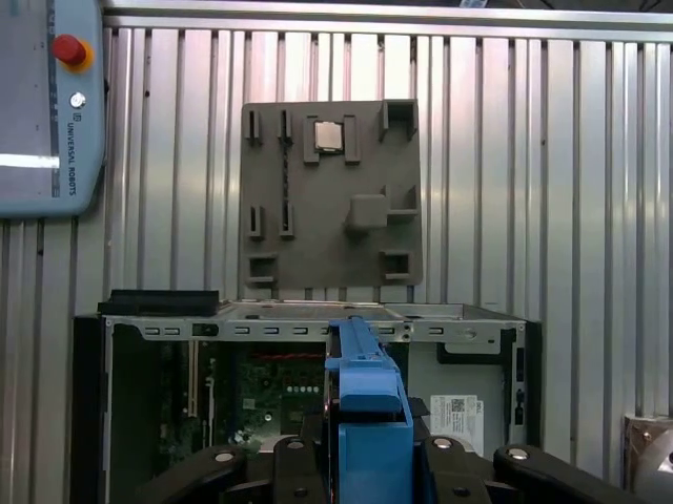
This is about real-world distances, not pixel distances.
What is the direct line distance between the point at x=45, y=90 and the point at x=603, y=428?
0.755 meters.
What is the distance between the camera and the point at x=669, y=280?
0.500 meters.
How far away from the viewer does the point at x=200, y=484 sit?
0.095 meters.
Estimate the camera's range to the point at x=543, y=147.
0.506 meters.
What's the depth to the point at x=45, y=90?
0.460 meters.
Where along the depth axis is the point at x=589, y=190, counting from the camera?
0.501 meters.
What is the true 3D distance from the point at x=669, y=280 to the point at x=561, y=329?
0.146 meters.
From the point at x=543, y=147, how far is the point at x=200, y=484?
0.534 meters.
